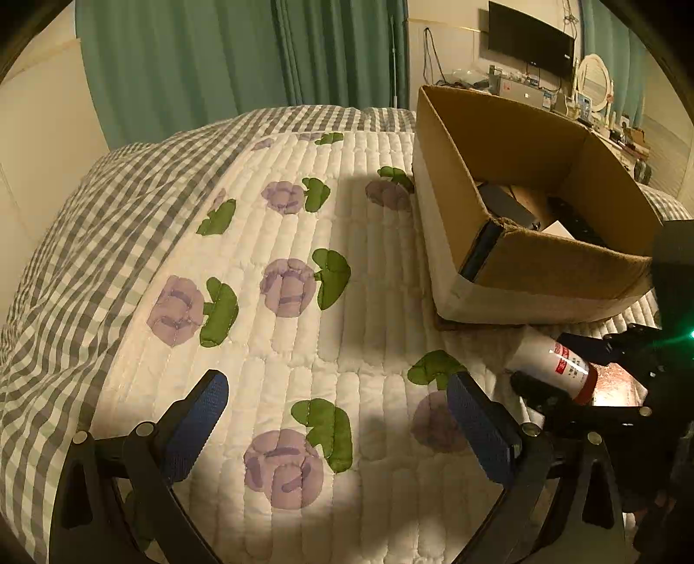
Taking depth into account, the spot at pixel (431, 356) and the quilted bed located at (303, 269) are 4.3 inches apart.
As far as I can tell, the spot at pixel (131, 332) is 4.4 inches from the camera.
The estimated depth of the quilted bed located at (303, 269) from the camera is 7.6 inches.
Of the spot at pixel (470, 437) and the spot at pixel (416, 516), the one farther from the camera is the spot at pixel (416, 516).
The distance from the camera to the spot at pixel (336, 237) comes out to 8.4 inches.
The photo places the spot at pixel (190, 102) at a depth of 30.8 inches.
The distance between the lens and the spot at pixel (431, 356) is 6.7 inches.
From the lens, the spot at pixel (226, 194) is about 8.6 inches away.
